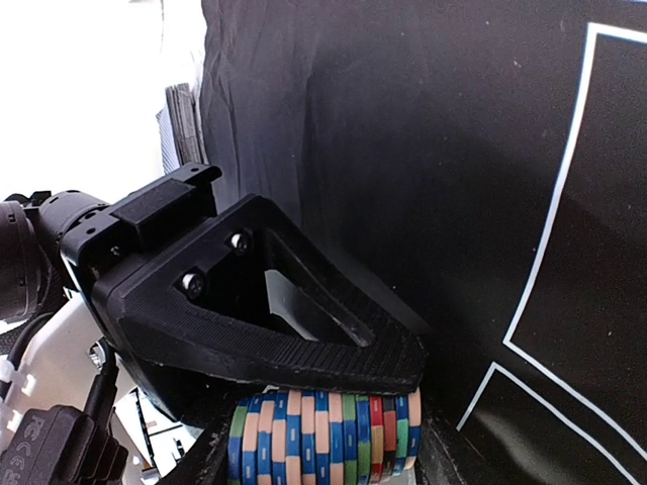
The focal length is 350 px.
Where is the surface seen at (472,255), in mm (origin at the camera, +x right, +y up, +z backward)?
(34, -3, -76)

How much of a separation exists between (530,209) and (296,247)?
69 millimetres

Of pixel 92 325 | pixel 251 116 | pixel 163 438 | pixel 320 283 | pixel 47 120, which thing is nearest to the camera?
pixel 320 283

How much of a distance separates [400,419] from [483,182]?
57 mm

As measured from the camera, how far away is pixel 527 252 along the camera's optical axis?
63 millimetres

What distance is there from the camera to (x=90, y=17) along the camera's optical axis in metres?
0.471

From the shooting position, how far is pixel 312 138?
12.4 cm

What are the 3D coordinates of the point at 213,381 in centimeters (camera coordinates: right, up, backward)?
(-4.5, -5.6, -12.6)

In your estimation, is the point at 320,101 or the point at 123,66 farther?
the point at 123,66

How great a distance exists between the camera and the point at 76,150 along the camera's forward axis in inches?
22.59

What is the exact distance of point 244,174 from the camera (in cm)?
19.8

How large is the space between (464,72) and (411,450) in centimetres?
8.4

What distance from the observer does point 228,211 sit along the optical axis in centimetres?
10.8

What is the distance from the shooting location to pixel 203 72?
22.6cm

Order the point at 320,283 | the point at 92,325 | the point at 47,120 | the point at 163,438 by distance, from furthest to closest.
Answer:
the point at 163,438 > the point at 47,120 > the point at 92,325 > the point at 320,283

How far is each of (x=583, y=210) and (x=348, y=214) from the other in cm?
7.6

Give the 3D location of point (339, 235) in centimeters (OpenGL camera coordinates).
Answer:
(0.5, 0.2, -12.3)

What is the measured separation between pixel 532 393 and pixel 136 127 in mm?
767

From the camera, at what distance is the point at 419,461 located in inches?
2.41

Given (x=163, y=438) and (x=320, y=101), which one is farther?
(x=163, y=438)

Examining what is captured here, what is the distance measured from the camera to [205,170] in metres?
0.117

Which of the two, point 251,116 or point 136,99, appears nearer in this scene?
point 251,116

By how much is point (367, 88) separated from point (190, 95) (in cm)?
24.6
